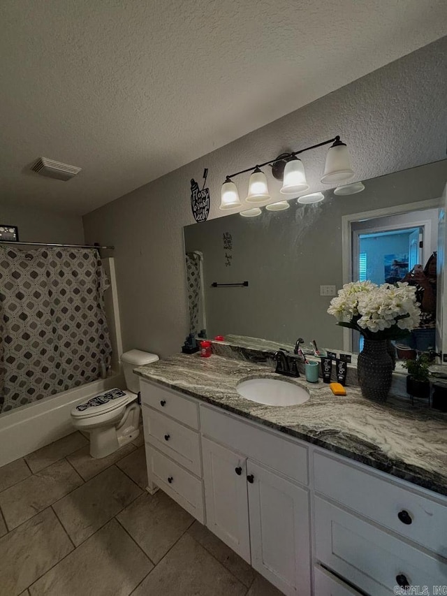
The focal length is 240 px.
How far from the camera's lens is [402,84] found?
99 centimetres

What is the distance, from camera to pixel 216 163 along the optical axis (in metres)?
1.64

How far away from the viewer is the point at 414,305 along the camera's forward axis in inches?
37.7

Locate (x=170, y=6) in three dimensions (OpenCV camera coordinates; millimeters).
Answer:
(-167, -921, 768)

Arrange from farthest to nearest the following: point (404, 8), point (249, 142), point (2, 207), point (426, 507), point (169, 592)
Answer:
point (2, 207), point (249, 142), point (169, 592), point (404, 8), point (426, 507)

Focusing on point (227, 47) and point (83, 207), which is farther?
point (83, 207)

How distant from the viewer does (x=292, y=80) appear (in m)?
1.08

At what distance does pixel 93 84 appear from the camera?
1060mm

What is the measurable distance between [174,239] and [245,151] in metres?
0.83

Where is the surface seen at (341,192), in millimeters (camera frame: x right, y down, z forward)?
(580, -520, 1196)

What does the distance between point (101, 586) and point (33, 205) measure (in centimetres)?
302

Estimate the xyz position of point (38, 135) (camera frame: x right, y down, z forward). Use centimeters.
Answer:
(-104, -92, 137)

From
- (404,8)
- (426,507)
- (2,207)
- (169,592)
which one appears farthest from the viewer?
(2,207)

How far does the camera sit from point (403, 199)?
1049 millimetres

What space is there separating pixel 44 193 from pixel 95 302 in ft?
3.64

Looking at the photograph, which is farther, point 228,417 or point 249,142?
point 249,142

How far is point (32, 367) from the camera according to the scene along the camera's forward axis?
7.36ft

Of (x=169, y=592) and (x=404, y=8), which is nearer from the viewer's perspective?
(x=404, y=8)

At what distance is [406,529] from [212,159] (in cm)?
196

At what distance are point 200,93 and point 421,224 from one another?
1.15 meters

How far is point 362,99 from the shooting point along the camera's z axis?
1080mm

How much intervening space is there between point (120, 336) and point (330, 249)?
7.61 feet

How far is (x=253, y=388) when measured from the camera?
1.31m
